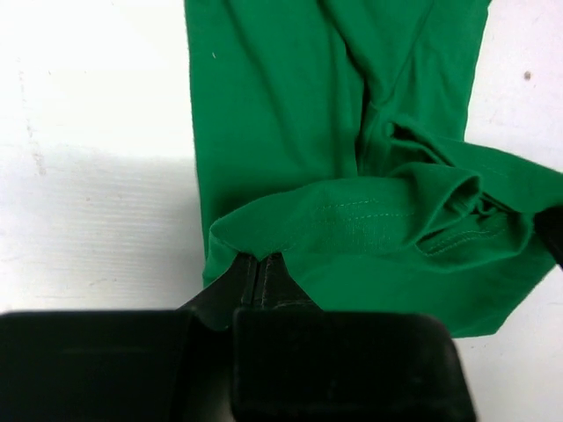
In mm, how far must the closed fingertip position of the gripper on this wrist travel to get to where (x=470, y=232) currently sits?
104

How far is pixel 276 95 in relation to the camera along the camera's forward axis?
8.47 inches

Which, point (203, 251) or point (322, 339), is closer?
point (322, 339)

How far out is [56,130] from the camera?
0.646ft

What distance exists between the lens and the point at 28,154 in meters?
0.196

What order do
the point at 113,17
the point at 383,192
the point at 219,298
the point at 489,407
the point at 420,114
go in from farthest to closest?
the point at 489,407 > the point at 420,114 > the point at 113,17 > the point at 383,192 > the point at 219,298

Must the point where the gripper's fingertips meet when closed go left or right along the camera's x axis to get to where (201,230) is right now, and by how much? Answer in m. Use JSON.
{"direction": "left", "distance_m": 0.044}

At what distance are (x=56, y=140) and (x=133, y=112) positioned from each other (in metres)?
0.046

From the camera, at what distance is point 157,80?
0.204 m

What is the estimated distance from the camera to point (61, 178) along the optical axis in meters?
0.203

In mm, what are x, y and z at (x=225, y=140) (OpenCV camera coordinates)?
(-31, -47, 218)

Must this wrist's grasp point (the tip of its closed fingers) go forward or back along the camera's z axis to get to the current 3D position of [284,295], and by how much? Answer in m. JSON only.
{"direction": "back", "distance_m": 0.060}

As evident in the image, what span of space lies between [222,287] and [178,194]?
137mm

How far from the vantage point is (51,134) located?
0.646 feet

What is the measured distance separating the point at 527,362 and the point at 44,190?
0.432 m

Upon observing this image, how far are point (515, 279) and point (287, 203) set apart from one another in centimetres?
14.9

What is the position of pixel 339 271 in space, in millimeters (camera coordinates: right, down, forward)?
(40, 35, 211)

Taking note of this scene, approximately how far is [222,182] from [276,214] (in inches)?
3.71

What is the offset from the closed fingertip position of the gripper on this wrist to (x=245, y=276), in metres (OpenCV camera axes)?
(-0.003, 0.002, -0.045)

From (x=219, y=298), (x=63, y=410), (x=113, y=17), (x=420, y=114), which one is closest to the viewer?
(x=63, y=410)

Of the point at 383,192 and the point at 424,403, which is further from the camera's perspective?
the point at 383,192

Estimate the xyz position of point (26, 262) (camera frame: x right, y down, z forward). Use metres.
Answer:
(-0.151, 0.029, 0.208)

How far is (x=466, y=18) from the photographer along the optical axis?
226 millimetres

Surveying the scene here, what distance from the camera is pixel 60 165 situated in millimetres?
201

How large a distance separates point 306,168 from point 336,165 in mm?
21

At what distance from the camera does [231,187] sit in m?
0.223
